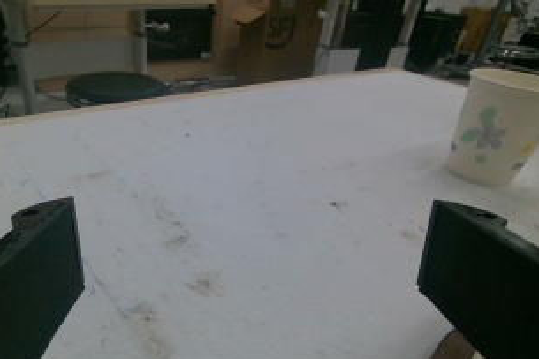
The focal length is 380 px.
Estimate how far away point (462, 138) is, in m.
0.317
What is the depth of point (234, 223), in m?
0.239
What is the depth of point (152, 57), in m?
2.435
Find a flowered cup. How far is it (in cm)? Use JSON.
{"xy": [508, 126], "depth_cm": 28.6}
